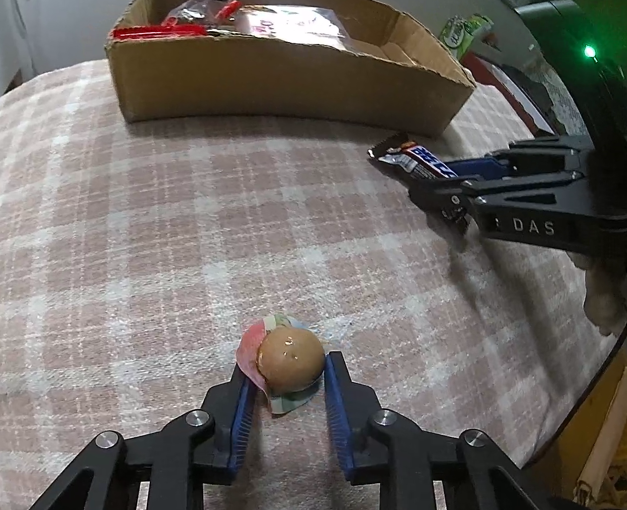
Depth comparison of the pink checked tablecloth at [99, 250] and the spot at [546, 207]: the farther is the pink checked tablecloth at [99, 250].
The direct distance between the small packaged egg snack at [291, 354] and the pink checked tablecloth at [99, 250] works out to eleven centimetres.
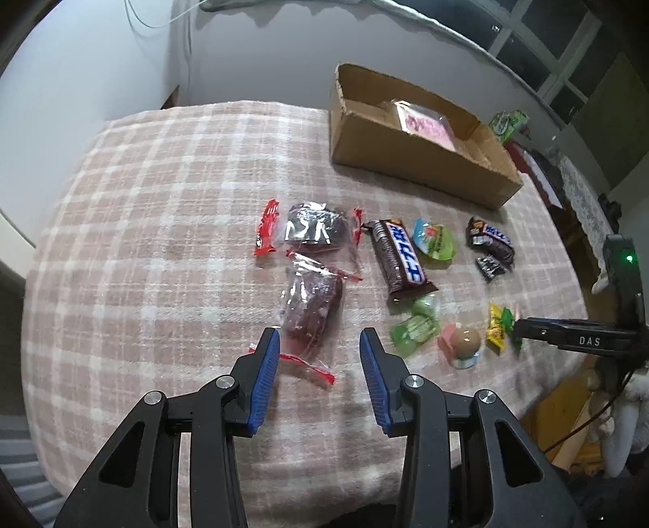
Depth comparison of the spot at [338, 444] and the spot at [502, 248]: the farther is the spot at [502, 248].
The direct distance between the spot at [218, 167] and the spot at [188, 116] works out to twelve centimetres.
